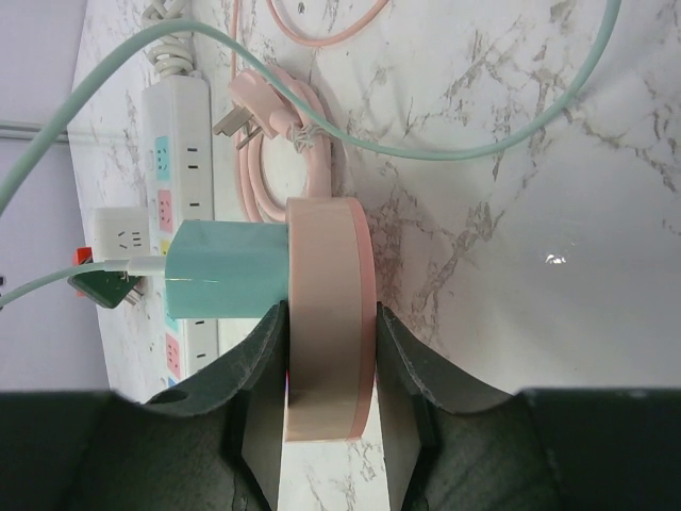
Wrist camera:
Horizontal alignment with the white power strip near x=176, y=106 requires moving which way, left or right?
Looks like left.
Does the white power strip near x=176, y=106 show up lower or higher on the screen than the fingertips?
In the 2D image, the white power strip near x=176, y=106 appears higher than the fingertips.
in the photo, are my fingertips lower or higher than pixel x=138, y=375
The fingertips are higher in the photo.
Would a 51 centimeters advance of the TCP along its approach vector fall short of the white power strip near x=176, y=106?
No
